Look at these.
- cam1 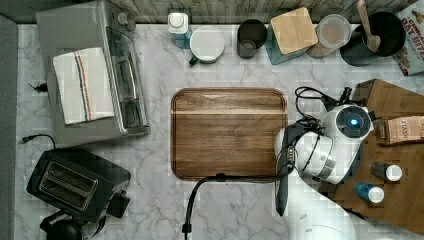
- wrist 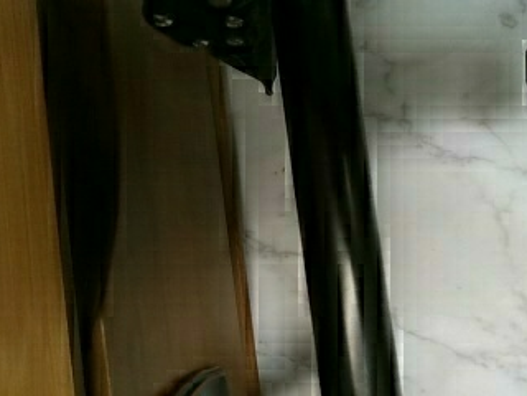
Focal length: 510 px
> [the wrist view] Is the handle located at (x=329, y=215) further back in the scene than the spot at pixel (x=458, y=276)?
no
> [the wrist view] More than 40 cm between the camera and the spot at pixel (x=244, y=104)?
no
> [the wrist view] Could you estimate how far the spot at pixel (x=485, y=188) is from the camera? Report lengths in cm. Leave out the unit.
20
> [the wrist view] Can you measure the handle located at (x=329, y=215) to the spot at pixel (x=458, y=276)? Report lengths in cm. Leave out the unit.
10
